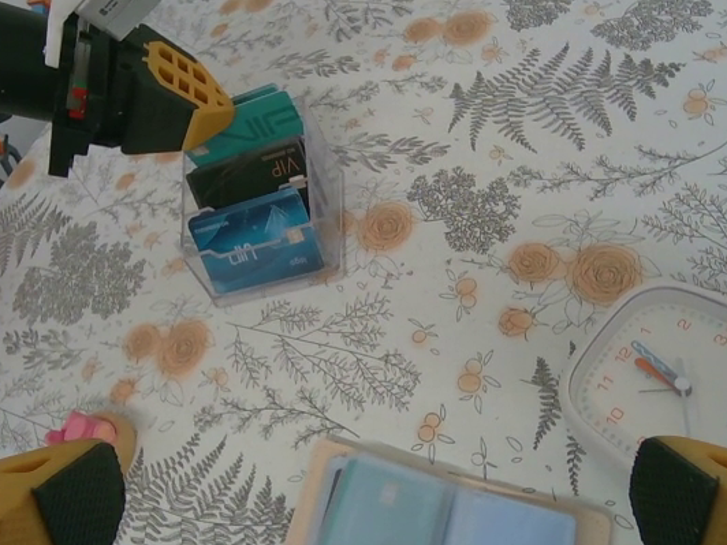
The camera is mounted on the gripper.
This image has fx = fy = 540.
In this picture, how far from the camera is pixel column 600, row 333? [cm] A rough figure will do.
It's about 25cm away.
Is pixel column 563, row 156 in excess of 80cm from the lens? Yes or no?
no
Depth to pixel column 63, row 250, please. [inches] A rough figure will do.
Around 20in.
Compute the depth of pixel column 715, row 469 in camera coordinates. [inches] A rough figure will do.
The camera is 3in from pixel column 715, row 469.
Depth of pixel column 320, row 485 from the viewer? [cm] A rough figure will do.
I'd say 31cm.
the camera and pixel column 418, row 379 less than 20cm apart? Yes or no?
no
